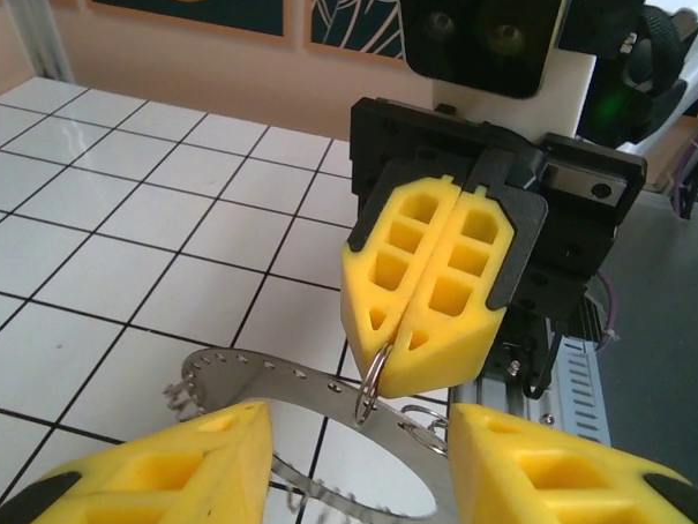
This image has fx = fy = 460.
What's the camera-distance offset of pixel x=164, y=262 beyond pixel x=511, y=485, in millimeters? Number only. 416
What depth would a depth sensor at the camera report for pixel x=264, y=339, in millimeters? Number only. 423
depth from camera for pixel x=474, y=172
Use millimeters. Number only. 143
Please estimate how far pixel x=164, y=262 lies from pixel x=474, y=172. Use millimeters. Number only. 409
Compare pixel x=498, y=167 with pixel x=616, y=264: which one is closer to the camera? pixel x=498, y=167
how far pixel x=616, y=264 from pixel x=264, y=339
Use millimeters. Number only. 424
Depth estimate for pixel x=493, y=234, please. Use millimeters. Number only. 137
